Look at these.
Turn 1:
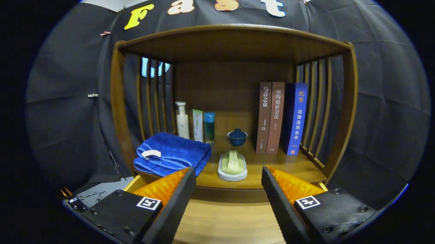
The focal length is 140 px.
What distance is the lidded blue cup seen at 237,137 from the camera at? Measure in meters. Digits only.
0.496
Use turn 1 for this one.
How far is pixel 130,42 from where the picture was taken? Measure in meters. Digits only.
0.222
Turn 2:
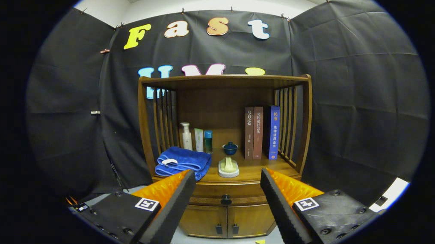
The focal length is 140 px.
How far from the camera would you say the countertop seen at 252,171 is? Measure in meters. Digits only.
0.490
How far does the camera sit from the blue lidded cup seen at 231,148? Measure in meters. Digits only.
0.651
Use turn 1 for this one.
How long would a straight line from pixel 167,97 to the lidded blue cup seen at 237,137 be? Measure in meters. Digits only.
0.350
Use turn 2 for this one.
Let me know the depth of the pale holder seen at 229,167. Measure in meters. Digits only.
0.464
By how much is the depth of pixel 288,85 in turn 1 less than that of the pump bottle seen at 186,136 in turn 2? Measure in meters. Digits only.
0.256
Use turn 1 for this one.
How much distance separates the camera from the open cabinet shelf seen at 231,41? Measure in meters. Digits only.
0.270
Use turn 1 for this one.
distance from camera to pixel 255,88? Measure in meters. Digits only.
0.544
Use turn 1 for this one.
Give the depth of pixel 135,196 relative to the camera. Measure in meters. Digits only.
0.072
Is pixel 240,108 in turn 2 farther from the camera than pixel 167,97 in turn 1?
yes
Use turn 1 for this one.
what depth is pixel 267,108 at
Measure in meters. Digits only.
0.399
